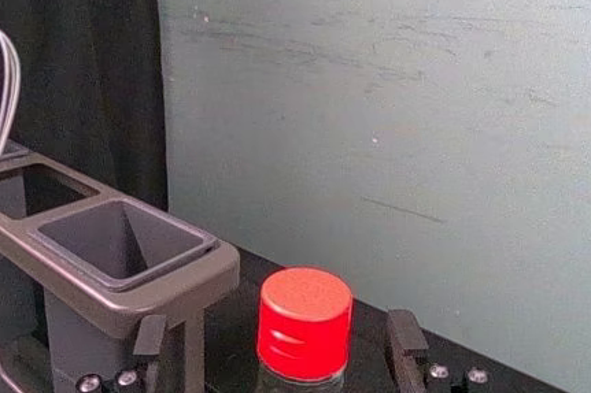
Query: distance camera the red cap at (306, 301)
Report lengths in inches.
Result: About 6.6 inches.
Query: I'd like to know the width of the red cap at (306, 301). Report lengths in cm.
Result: About 2.7 centimeters.
